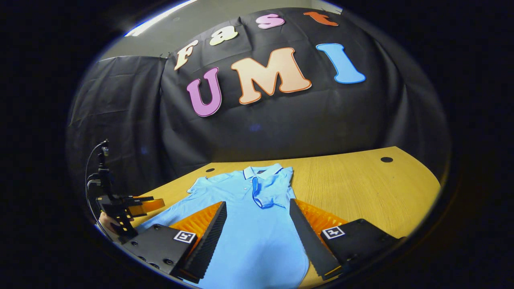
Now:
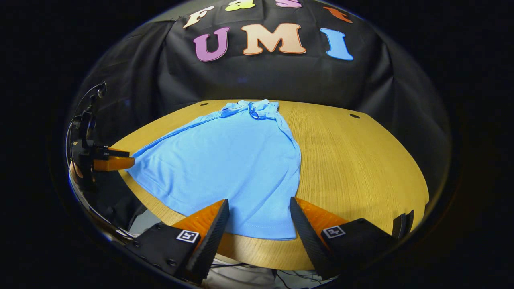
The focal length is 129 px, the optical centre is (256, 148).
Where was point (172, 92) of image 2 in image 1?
[178, 152]
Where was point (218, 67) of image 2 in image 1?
[219, 124]
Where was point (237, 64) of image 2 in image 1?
[237, 118]
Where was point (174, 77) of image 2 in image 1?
[177, 135]
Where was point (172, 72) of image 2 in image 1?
[175, 129]
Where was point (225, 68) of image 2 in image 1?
[225, 124]
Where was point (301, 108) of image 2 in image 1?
[323, 168]
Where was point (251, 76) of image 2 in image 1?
[257, 132]
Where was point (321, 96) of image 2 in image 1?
[343, 141]
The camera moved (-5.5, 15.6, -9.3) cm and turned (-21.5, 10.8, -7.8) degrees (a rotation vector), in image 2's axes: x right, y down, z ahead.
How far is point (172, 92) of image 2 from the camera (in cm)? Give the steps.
Match in image 1: (178, 152)
Lens distortion: too large to triangulate
Depth by eye ≈ 79.5 cm
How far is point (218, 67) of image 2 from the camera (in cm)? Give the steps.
Match in image 1: (219, 124)
Lens distortion: too large to triangulate
Depth by eye ≈ 64.0 cm
